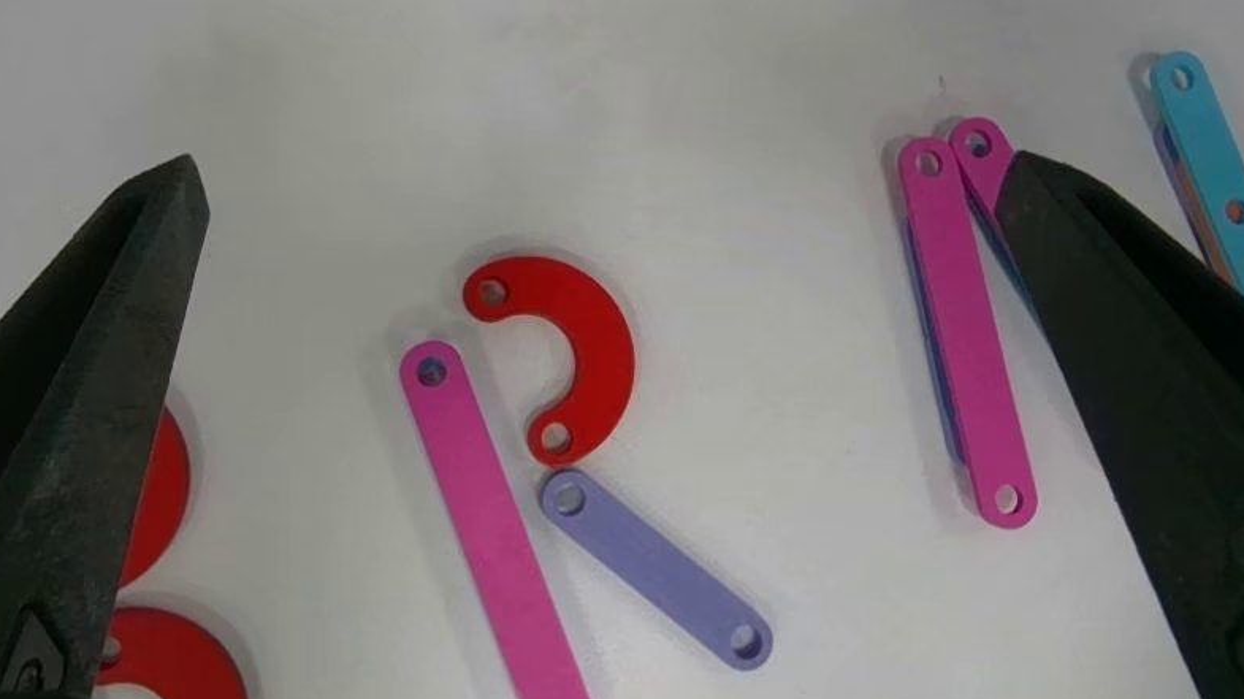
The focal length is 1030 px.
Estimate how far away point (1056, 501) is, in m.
0.34
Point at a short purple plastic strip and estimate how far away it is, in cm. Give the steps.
Location: (579, 504)
Endpoints: (547, 481), (766, 658)
Span in pixels = sqrt((766 - 547)**2 + (658 - 481)**2) = 282 px
Physical span ~ 8.9 cm
Depth = focal length * physical span / span in pixels = 1030 * 8.9 / 282 = 32.5 cm
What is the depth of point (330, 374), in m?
0.32
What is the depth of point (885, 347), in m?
0.34
